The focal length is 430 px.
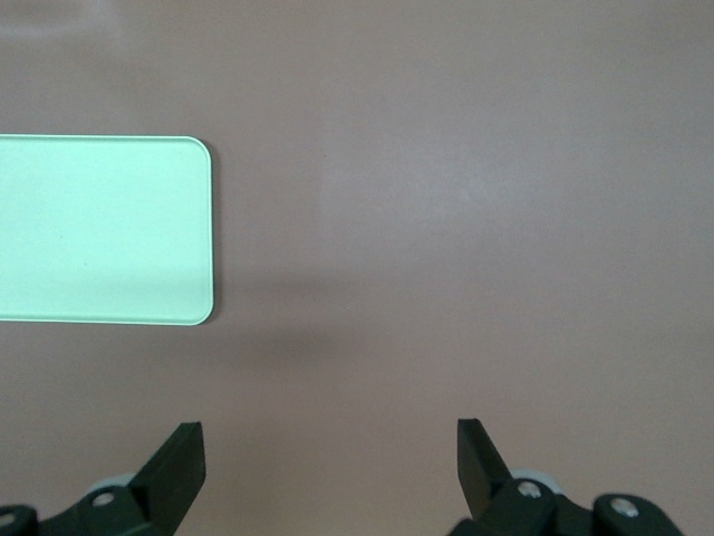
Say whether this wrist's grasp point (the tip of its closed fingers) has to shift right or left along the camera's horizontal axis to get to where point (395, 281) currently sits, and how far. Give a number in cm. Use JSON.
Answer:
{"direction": "right", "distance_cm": 6.1}

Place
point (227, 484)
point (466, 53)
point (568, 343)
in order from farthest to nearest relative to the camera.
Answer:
1. point (227, 484)
2. point (568, 343)
3. point (466, 53)

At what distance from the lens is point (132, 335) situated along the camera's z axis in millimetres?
636

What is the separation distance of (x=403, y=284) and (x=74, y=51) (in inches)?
22.10

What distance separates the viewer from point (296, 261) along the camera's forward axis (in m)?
0.61

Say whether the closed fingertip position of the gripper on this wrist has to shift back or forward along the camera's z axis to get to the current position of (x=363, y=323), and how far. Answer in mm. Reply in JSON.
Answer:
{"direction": "forward", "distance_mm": 457}

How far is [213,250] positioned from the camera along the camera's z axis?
24.31 inches

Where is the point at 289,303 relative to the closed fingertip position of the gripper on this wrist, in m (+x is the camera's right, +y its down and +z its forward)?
(-0.090, -0.012, 0.457)

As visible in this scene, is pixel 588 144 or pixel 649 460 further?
pixel 649 460

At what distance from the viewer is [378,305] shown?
61.7 cm

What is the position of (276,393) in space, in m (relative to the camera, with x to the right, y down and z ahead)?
(-0.124, 0.183, 0.637)

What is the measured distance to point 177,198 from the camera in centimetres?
60.9

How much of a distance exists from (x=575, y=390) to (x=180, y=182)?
2.090 feet

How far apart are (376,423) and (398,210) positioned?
313 millimetres

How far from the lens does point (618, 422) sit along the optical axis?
0.62 metres

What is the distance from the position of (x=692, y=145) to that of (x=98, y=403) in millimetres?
924

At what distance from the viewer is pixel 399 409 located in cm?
63.2

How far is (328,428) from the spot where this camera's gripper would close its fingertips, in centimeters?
50.8

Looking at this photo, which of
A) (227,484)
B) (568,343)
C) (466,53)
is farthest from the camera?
(227,484)

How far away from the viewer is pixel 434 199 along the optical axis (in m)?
0.60

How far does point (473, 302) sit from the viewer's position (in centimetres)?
61.0

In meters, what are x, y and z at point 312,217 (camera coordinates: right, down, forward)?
(-0.066, -0.074, 0.607)

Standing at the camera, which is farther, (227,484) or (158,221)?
(227,484)

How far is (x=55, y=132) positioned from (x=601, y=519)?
0.75 meters

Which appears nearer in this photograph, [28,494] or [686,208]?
[686,208]

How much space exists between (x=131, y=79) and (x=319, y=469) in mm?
623

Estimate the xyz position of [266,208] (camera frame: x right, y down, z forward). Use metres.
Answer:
(-0.132, -0.086, 0.608)
